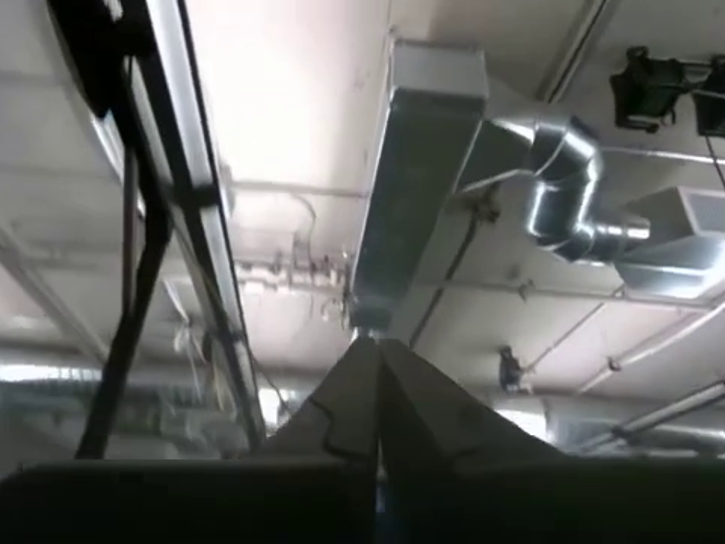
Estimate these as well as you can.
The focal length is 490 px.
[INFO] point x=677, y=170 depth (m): 2.15
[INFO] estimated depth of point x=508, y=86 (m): 1.69
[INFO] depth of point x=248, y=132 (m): 1.87
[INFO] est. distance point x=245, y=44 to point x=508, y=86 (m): 0.89
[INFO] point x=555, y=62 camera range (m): 1.61
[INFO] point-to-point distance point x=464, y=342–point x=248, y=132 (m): 2.32
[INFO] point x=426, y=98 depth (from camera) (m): 1.42
